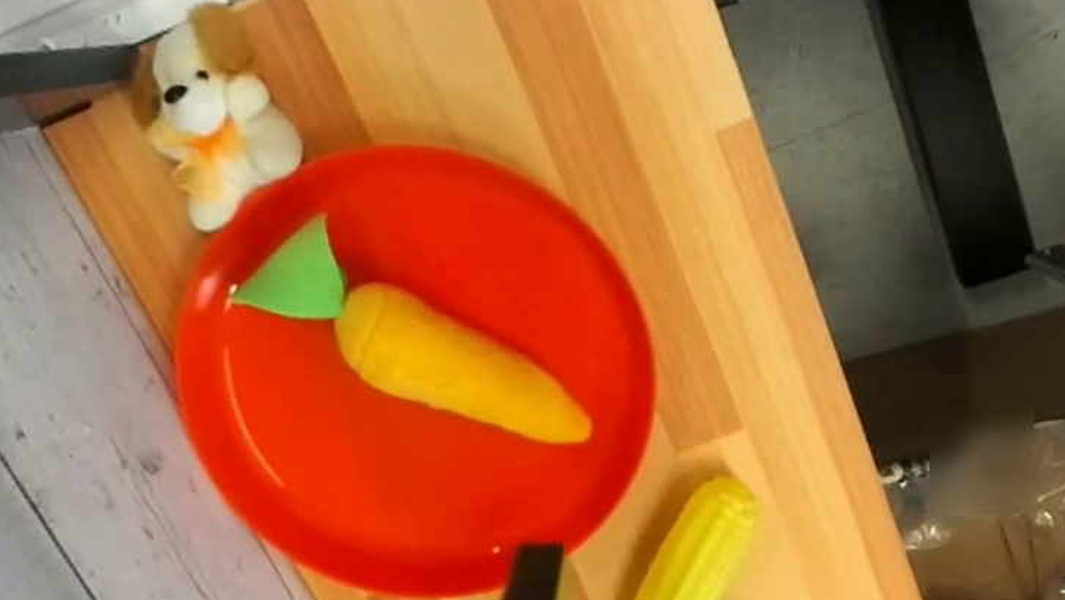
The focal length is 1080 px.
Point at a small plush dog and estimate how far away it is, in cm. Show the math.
Pixel: (218, 120)
Edge pixels: (166, 31), (252, 192)
Size in pixels = sqrt((252 - 166)^2 + (192 - 31)^2) = 183 px
True size ≈ 6.0 cm
Depth = focal length * true size / size in pixels = 1080 * 6.0 / 183 = 35.4 cm
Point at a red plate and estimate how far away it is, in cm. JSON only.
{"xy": [402, 494], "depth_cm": 44.9}
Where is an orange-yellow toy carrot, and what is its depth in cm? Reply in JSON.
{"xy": [455, 370], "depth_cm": 40.2}
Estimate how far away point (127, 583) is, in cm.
36.2
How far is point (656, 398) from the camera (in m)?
0.423
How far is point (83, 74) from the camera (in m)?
0.336
